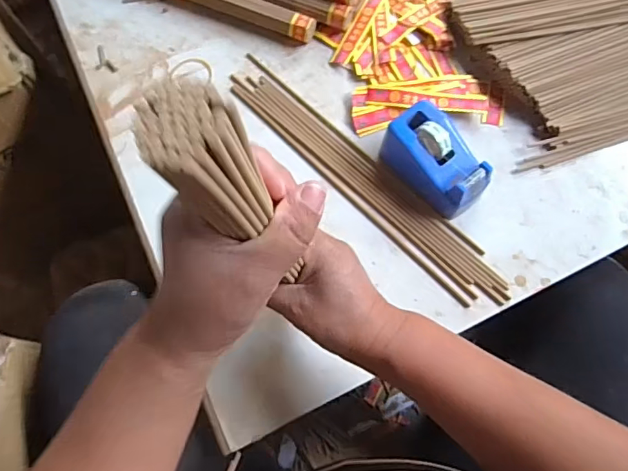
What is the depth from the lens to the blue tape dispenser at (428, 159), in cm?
46.2
